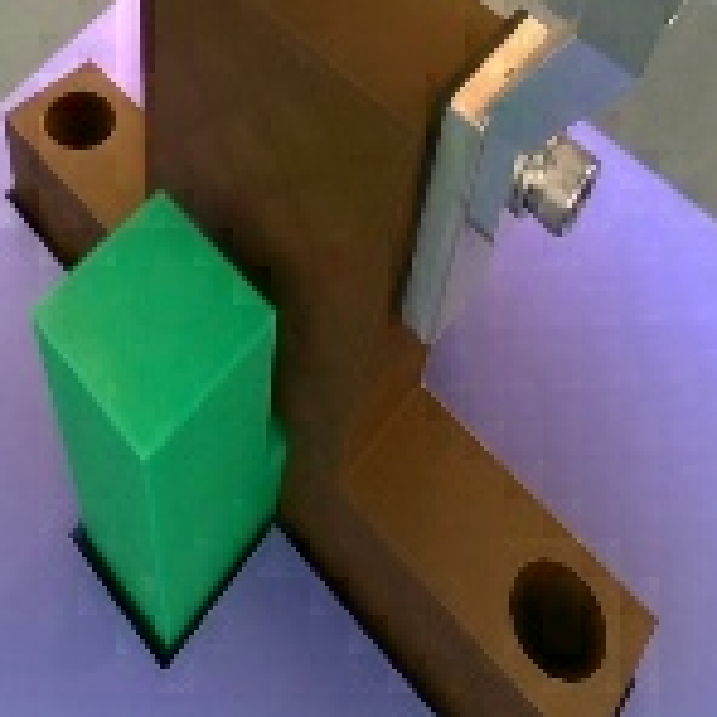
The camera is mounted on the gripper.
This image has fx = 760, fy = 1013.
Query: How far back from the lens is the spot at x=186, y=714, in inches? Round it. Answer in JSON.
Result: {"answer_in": 6}
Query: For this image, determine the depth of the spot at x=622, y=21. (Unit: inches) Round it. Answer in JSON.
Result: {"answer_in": 4}
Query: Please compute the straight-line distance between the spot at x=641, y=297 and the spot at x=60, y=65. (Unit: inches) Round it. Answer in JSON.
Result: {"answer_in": 7}
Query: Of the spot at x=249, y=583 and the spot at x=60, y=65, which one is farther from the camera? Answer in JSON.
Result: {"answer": "spot at x=60, y=65"}
